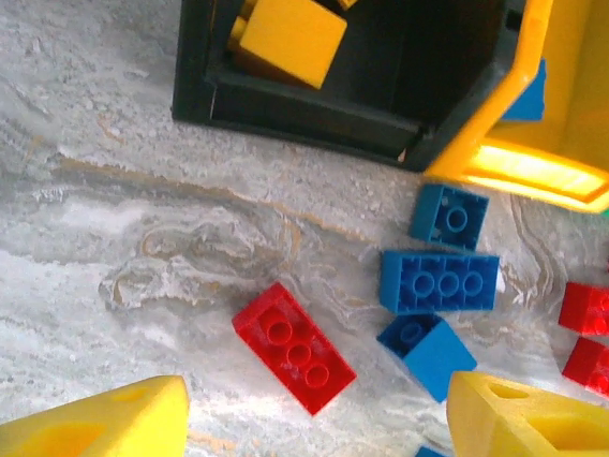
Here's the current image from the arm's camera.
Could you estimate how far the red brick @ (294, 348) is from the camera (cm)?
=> Close to 21.2 cm.
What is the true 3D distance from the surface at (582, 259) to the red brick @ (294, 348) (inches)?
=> It comes to 8.5 in.
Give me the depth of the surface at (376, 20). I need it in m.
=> 0.221 m.
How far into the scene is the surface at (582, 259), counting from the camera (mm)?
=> Looks like 286 mm.
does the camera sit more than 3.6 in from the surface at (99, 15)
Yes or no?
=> yes
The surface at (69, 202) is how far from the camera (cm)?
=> Roughly 19.2 cm.
